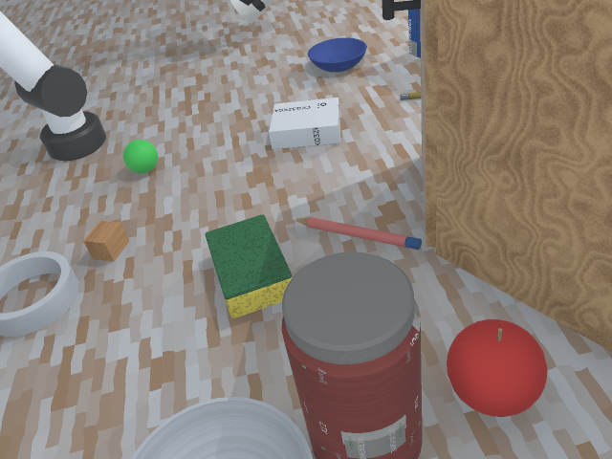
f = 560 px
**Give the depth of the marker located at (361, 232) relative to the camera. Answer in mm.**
560mm

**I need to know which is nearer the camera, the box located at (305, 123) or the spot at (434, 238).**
the spot at (434, 238)

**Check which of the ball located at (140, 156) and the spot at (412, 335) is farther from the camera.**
the ball located at (140, 156)

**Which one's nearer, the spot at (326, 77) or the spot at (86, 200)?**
the spot at (86, 200)

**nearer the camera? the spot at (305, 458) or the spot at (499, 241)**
the spot at (305, 458)

